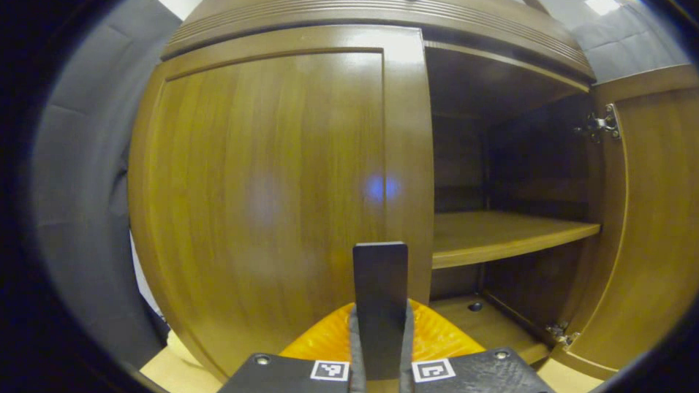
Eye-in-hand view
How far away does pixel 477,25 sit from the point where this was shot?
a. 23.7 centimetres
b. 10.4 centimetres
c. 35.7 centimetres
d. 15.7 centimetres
d. 15.7 centimetres
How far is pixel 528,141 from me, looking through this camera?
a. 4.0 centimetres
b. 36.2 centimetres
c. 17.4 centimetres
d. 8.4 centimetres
b. 36.2 centimetres
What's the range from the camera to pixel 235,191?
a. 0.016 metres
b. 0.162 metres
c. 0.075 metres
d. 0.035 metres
b. 0.162 metres
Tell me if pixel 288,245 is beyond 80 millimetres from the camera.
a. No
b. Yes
b. Yes
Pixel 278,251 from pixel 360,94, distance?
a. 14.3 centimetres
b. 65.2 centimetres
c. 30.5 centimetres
a. 14.3 centimetres
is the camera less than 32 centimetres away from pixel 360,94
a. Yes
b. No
a. Yes
